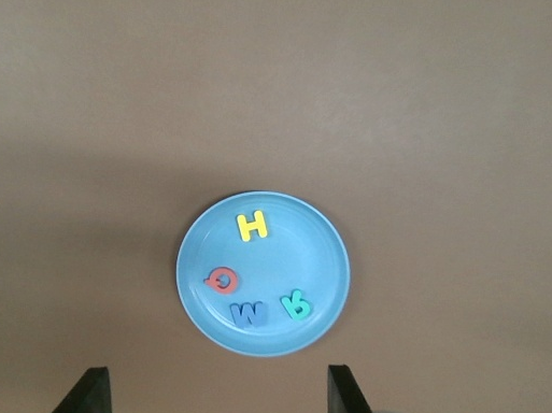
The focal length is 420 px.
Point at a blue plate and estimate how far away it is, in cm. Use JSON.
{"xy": [264, 264], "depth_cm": 48.8}
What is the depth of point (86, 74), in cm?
46.0
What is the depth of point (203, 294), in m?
0.50
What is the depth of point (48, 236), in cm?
50.0
